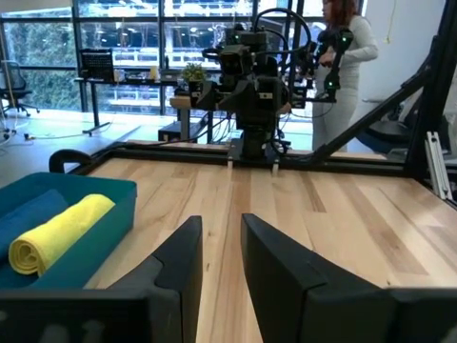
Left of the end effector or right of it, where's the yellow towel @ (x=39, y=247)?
Left
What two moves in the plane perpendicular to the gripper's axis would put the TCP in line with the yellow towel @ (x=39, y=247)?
Left: 7.0 inches; down: 5.3 inches
